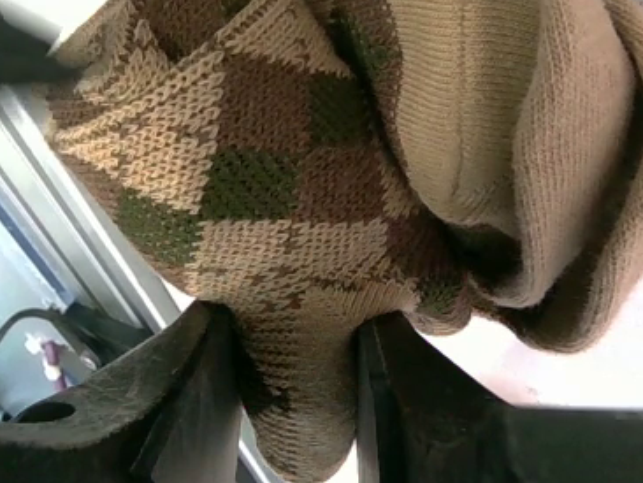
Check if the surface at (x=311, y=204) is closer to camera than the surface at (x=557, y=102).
No.
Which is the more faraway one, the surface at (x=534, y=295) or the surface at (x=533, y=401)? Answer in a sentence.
That would be the surface at (x=533, y=401).
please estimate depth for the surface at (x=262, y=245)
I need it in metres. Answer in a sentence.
It's 0.107 meters away.
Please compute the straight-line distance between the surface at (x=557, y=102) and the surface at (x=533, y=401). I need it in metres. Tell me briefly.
Close to 0.120 meters.
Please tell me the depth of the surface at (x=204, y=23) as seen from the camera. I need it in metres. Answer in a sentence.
Its depth is about 0.098 meters.
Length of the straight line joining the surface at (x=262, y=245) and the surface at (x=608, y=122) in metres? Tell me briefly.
~0.052 meters
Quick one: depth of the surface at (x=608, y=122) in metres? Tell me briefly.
0.085 meters from the camera.
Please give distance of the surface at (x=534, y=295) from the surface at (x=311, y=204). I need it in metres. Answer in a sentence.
It comes to 0.036 meters.
